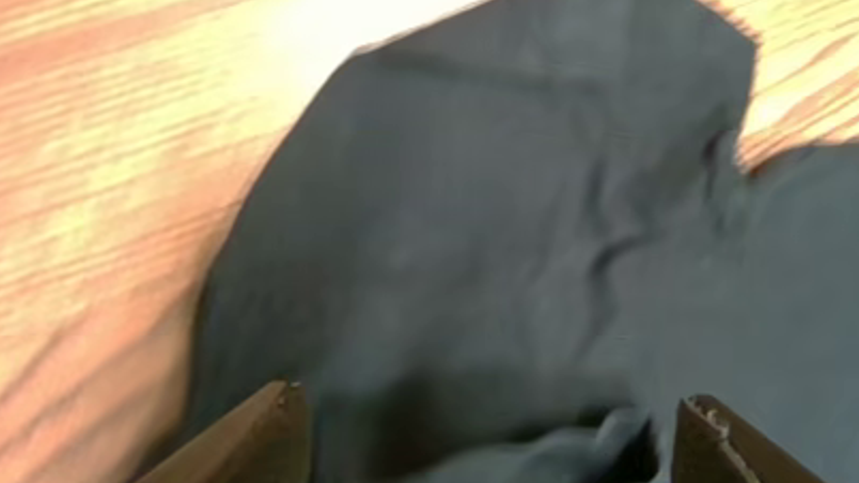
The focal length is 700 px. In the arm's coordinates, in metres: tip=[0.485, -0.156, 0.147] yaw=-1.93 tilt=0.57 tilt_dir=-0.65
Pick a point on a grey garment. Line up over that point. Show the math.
Grey garment: at (509, 266)
Going straight down, the gripper lands at: (414, 305)
Error right in the image ≈ 0.034 m
Error up in the image ≈ 0.014 m
Image right, in the arm's axes = (cos(yaw), sin(yaw)) = (cos(-1.93), sin(-1.93)) = (-0.352, -0.936)
Image up, in the arm's axes = (-sin(yaw), cos(yaw)) = (0.936, -0.352)
Move = error right · image right + error up · image up = 0.034 · (-0.352, -0.936) + 0.014 · (0.936, -0.352) = (0.001, -0.037) m
New position = tip + move = (0.485, -0.156) + (0.001, -0.037) = (0.486, -0.193) m
Length of the move = √(0.001² + (-0.037)²) = 0.037 m
Lined up before moving (within 0.02 m)? 0.037 ≥ 0.02, so no
